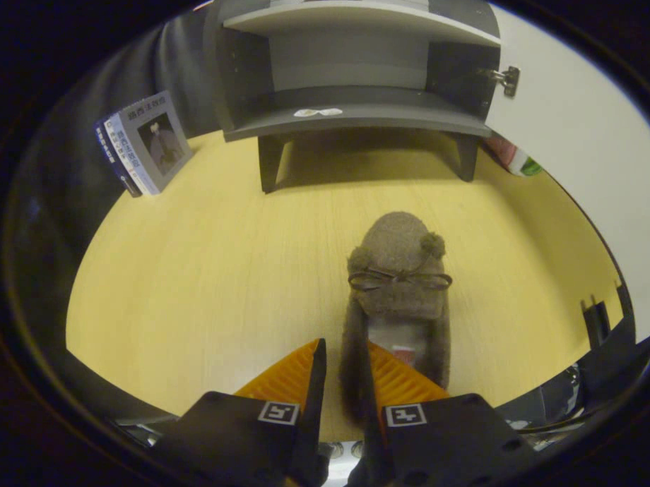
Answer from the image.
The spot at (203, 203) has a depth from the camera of 351 mm.
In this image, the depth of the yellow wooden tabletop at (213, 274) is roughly 256 mm.
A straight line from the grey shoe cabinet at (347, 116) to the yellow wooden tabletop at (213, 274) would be 261 mm long.
